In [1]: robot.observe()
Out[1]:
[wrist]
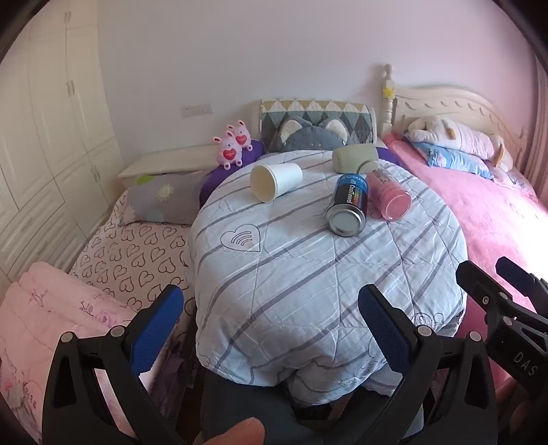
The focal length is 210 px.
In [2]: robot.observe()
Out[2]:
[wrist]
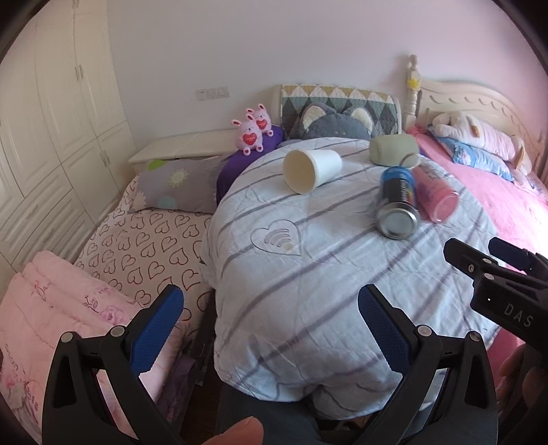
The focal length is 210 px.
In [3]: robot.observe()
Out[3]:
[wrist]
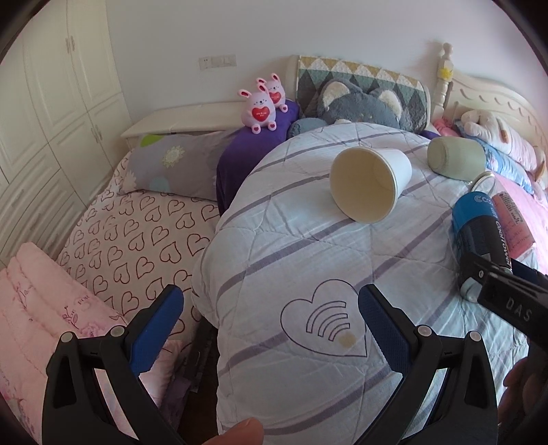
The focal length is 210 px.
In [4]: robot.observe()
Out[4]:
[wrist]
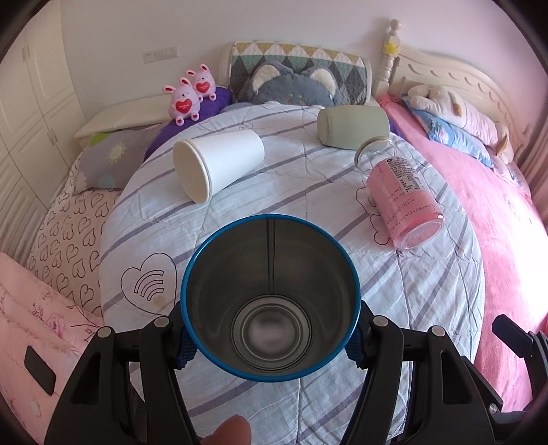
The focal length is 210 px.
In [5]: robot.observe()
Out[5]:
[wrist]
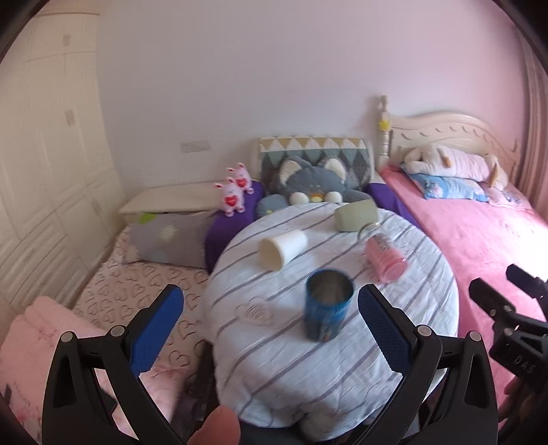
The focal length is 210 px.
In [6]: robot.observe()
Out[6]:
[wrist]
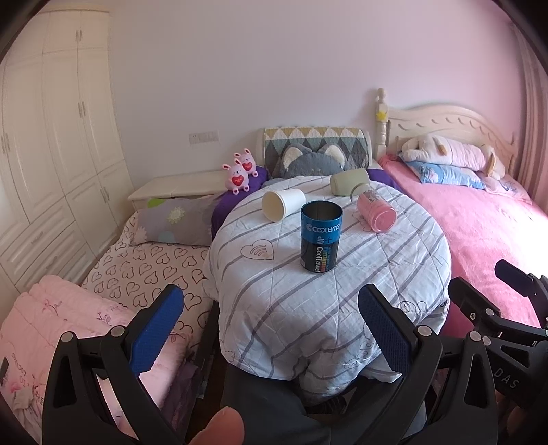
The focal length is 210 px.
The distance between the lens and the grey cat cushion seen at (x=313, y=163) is 113.1 cm.
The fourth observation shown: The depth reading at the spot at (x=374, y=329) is 7.0 cm.
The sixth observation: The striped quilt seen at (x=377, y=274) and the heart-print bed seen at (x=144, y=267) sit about 113.4 cm from each other.
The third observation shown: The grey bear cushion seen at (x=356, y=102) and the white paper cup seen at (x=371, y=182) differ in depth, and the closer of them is the white paper cup.
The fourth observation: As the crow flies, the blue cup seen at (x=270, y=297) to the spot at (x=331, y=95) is 93.2 cm.
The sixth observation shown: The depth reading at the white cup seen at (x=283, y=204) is 46.2 cm.
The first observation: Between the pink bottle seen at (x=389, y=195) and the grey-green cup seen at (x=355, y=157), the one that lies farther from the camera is the grey-green cup.
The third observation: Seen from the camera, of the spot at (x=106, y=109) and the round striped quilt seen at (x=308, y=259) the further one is the spot at (x=106, y=109).
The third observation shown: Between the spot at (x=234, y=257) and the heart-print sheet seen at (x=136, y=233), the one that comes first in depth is the spot at (x=234, y=257).
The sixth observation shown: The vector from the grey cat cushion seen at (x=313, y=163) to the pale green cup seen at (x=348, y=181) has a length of 62.4 cm.
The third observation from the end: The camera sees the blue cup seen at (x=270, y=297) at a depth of 12.4 cm.
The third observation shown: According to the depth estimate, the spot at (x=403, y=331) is 6.4 cm from the camera.
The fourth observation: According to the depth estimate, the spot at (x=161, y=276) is 17.7 cm from the camera.
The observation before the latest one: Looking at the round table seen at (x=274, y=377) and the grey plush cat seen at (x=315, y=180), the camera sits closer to the round table.
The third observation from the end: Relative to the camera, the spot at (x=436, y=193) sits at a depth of 26.9 cm.
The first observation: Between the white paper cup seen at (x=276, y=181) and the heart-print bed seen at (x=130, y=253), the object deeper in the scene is the heart-print bed.
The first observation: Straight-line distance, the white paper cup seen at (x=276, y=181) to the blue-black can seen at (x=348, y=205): 13.8 cm.
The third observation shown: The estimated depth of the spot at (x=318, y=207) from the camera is 21.1 cm.
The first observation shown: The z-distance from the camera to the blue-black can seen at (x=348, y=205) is 29.5 cm.
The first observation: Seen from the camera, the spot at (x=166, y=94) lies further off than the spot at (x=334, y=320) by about 103.4 cm.
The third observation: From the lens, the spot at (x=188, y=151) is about 84.9 cm away.
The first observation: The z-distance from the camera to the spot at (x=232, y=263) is 29.9 cm.
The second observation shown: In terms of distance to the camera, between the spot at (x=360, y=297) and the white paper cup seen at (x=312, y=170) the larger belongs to the white paper cup seen at (x=312, y=170).
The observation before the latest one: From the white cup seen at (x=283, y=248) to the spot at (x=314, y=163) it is 87.7 cm.
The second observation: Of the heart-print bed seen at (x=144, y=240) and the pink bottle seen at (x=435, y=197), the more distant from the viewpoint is the heart-print bed.
